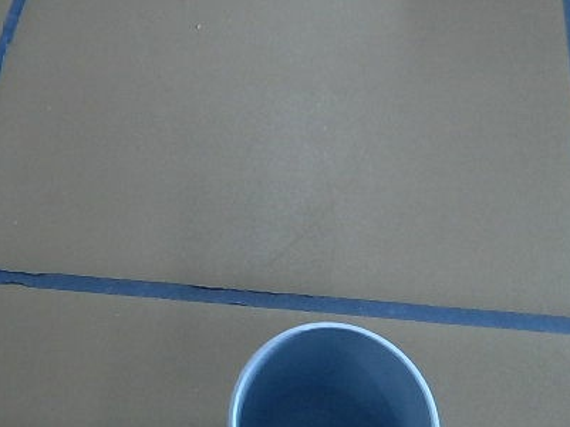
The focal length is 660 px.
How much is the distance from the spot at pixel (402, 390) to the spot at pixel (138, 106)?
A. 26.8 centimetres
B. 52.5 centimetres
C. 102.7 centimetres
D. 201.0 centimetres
A.
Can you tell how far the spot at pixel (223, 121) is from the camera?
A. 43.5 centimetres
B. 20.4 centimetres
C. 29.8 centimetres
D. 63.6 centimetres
A.
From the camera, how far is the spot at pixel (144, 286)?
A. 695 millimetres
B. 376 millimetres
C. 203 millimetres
B.
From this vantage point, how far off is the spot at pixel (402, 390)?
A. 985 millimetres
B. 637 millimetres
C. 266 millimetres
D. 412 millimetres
C.
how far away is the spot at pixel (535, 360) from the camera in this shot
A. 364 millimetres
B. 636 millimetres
A.
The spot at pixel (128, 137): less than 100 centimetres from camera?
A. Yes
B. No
A.
